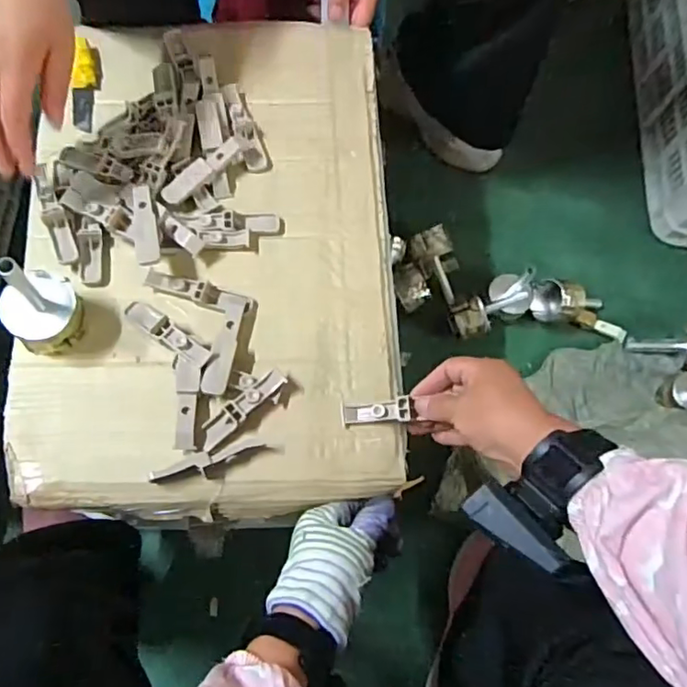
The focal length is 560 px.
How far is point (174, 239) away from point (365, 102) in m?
0.257

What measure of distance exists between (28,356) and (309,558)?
0.299 meters

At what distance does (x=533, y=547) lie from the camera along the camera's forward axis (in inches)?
14.10

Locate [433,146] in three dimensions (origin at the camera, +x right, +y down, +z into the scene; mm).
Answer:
(132, -303, 944)

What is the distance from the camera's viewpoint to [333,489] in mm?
465

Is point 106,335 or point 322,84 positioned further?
point 322,84

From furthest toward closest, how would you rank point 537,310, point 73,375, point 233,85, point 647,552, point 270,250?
1. point 537,310
2. point 233,85
3. point 270,250
4. point 73,375
5. point 647,552

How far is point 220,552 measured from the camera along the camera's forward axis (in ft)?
2.145

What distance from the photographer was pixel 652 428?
742mm

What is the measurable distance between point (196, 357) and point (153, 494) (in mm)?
120

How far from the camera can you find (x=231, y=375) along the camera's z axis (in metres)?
0.471

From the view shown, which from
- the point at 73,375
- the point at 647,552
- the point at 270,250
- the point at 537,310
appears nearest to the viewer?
the point at 647,552

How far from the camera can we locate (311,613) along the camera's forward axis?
384 millimetres

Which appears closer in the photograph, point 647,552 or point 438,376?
point 647,552

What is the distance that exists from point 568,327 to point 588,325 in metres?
0.025

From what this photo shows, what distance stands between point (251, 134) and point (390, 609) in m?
0.581

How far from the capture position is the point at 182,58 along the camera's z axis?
595mm

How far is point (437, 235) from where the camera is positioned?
0.827 m

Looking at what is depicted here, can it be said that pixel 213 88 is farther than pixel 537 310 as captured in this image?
No

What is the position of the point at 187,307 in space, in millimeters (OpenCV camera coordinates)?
(-144, -31, 495)

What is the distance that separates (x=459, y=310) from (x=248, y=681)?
577mm

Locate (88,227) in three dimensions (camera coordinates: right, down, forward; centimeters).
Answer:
(-24.1, -10.7, 50.6)

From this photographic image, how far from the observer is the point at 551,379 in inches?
33.05
